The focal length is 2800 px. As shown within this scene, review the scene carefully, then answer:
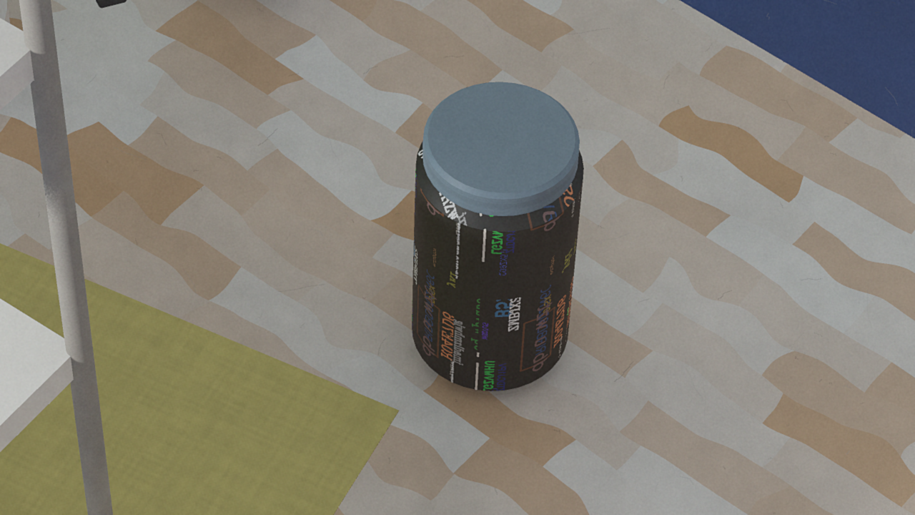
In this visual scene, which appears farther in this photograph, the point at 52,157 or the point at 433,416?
the point at 433,416

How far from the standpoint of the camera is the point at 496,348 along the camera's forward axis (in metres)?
1.265

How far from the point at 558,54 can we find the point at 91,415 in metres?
0.421

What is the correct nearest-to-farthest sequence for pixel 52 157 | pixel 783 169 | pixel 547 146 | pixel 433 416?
pixel 52 157 → pixel 547 146 → pixel 433 416 → pixel 783 169

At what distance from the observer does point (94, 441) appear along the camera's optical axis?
3.655 feet

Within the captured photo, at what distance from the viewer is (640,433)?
1.284 m

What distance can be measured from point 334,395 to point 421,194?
0.410ft

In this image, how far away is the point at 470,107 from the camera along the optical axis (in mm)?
1218

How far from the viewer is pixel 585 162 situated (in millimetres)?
1387

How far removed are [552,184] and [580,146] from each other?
20.3 cm

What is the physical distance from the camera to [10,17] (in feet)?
4.720

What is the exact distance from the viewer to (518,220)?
1201 millimetres

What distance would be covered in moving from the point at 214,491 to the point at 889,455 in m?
0.308

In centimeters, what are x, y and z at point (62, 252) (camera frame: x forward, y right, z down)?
(102.1, -14.4, -0.2)

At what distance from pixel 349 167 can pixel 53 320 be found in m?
0.169

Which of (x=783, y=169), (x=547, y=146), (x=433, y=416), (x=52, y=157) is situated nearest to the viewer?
(x=52, y=157)

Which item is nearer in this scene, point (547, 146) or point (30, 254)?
point (547, 146)

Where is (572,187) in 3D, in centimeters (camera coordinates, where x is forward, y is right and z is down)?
(121.4, 5.0, -3.0)

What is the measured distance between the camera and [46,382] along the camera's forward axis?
3.494 feet

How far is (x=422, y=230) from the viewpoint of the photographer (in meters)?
1.232

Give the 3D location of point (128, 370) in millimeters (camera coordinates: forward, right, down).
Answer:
(1298, -153, 52)

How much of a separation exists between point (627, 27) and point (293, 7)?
173 millimetres

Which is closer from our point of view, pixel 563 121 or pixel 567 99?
pixel 563 121
